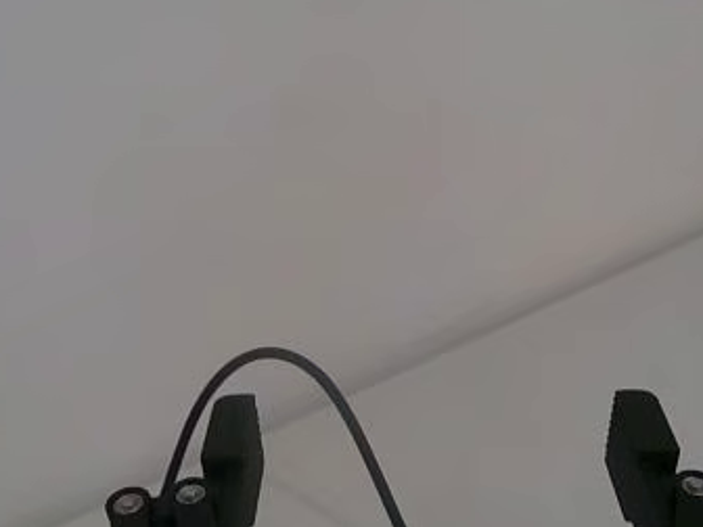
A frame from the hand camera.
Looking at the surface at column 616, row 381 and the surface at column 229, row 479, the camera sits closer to the surface at column 229, row 479.
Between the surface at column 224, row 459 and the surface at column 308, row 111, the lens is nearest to the surface at column 224, row 459.
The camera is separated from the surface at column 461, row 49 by 38.0 centimetres.
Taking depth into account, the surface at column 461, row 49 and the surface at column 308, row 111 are 7.8 centimetres apart.
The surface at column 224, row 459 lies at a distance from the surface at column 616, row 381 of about 27.8 centimetres.
